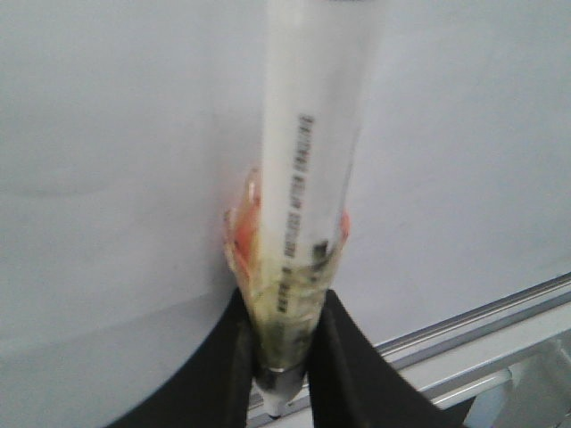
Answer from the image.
1. How far are the surface at (269,111) and the surface at (18,41) from each other (cm)? Format: JSON
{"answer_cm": 4.0}
2. Camera-to-surface at (18,41) range (cm)? Format: JSON
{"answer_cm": 6.8}
3. What distance separates the surface at (517,86) from the surface at (481,14) (cm)? Format: JSON
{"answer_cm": 2.7}
4. Judge whether the surface at (269,111) lies more than 9 cm away from the camera. Format: JSON
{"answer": false}
